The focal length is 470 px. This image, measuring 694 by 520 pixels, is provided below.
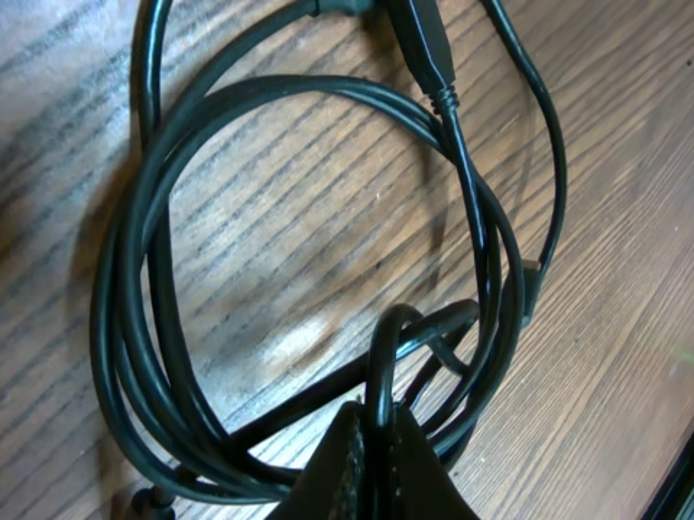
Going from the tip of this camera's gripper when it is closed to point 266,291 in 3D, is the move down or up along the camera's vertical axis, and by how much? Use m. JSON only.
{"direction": "up", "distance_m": 0.025}

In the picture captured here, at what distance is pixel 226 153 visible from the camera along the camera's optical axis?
0.127m

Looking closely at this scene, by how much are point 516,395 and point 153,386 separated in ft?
0.578

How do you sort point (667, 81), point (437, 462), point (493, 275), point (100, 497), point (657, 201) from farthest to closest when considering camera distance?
point (657, 201), point (667, 81), point (493, 275), point (100, 497), point (437, 462)

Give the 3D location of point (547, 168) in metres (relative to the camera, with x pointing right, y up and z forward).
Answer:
(0.088, 0.040, 0.200)

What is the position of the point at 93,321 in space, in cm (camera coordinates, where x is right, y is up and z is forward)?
(-5.8, -1.4, 11.2)

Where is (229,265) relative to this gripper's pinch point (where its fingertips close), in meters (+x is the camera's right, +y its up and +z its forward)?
(-0.039, 0.033, 0.039)

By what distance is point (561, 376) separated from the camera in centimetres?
24.6

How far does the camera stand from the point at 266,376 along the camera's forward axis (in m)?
0.149

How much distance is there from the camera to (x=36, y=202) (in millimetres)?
108

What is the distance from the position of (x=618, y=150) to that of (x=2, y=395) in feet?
0.853

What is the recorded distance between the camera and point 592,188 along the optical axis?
222 millimetres

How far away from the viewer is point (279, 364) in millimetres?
150

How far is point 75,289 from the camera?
0.116 m

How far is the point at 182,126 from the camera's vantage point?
11.4 cm

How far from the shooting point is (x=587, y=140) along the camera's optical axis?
21.2cm

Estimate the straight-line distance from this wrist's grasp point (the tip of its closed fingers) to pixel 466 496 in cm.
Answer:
15.9

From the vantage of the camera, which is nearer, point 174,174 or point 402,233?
point 174,174

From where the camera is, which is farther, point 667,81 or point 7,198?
point 667,81

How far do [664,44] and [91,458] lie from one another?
11.87 inches

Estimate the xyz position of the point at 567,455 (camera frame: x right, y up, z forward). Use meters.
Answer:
(0.132, -0.117, 0.270)

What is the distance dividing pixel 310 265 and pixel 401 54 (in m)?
0.073

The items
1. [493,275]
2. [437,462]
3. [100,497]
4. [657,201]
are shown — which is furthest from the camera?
[657,201]

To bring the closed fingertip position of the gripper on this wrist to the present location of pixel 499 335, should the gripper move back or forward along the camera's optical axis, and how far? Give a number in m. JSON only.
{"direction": "forward", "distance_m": 0.050}

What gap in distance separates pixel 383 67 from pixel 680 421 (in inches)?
15.47

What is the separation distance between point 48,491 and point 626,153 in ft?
0.892
